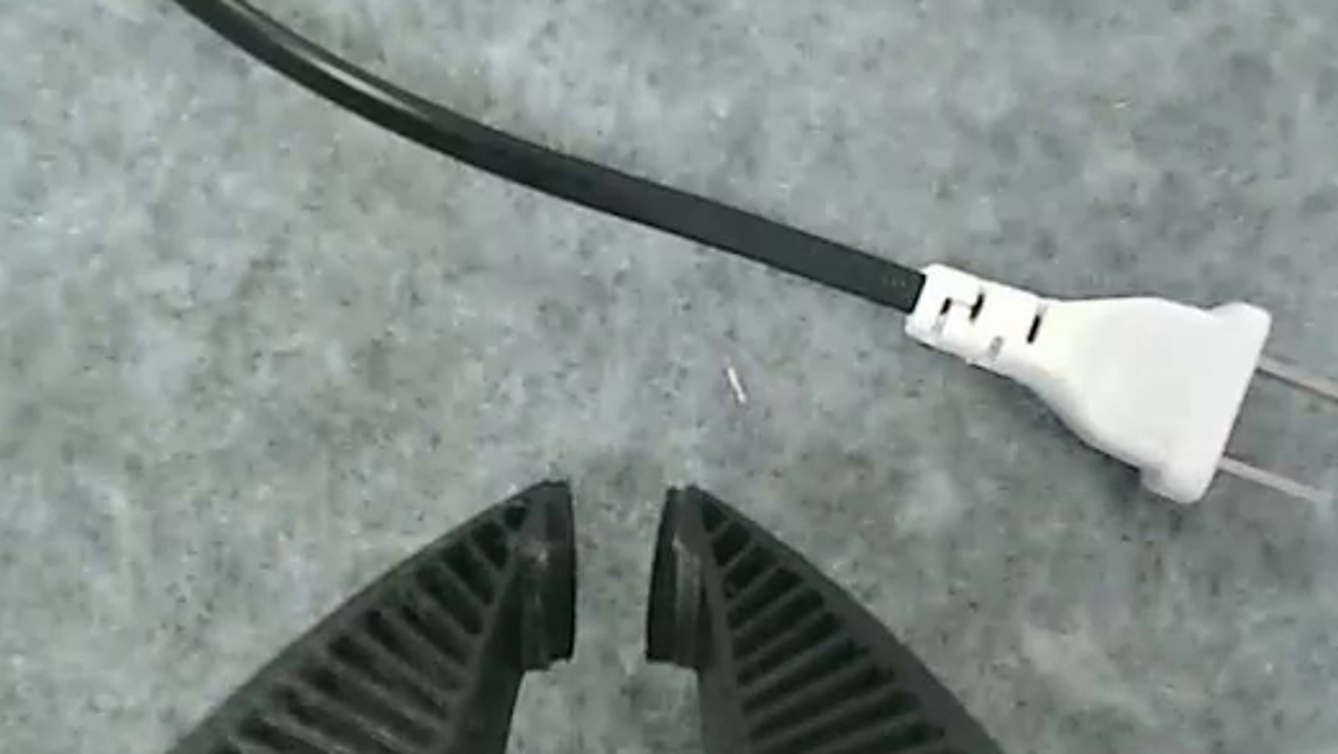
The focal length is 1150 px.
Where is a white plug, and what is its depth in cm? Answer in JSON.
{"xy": [1147, 375], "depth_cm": 13.5}
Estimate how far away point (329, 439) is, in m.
0.135
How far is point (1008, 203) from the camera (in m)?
0.148
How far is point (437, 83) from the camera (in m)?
0.140
